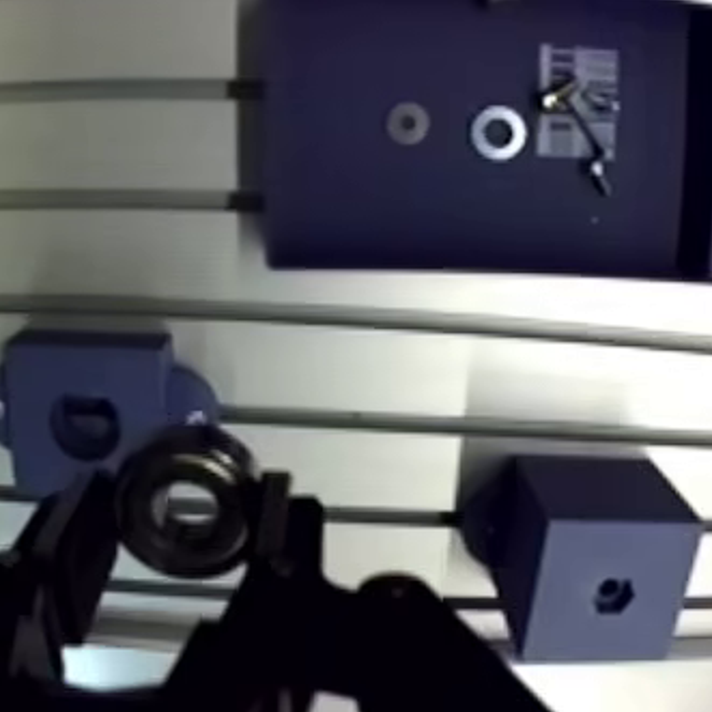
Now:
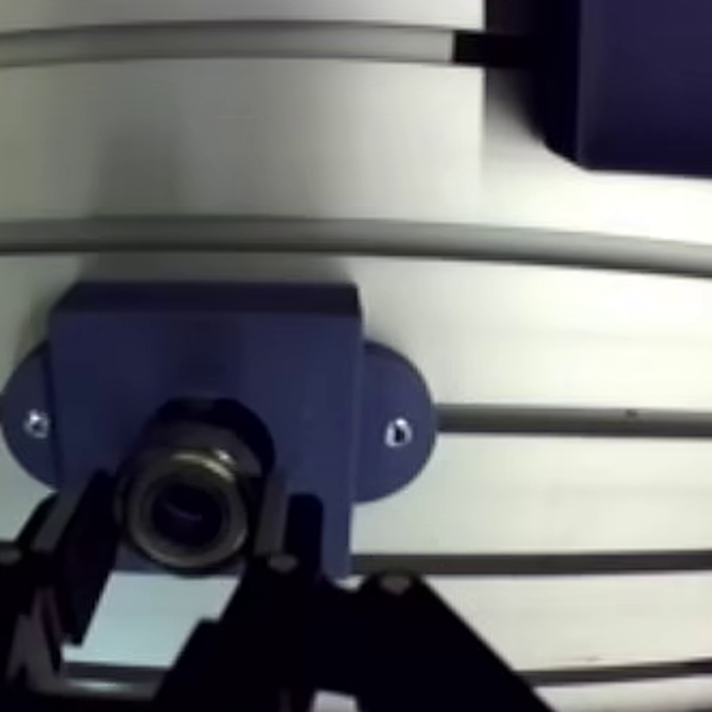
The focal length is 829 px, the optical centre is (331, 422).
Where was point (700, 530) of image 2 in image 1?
[412, 496]
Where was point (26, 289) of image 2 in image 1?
out of view
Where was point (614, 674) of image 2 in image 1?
hidden
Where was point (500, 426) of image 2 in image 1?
[265, 421]
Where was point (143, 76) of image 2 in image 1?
[59, 217]
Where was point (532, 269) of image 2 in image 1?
[274, 326]
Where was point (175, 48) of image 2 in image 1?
[77, 201]
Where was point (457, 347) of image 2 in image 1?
[233, 371]
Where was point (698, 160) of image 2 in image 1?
[369, 258]
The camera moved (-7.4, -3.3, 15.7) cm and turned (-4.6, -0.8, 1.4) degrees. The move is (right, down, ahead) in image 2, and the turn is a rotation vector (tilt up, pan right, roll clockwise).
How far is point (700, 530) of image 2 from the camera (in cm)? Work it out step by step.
In image 1: (412, 496)
Lens distortion: too large to triangulate
Depth by eye ≈ 24.7 cm
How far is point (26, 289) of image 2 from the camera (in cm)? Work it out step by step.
In image 1: out of view, so can't triangulate
Depth by eye ≈ 20.8 cm
